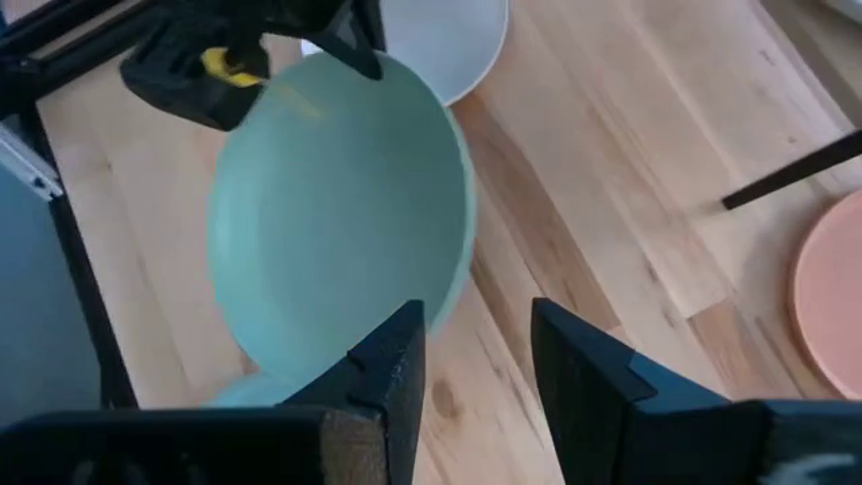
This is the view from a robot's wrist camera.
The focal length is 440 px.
8 in forward along the gripper axis — would that still leave it short of the white plate seen at (445, 33)?
Answer: yes
Operator here: in the gripper camera, should I jog up or down to aim at the white plate seen at (445, 33)?
Answer: up
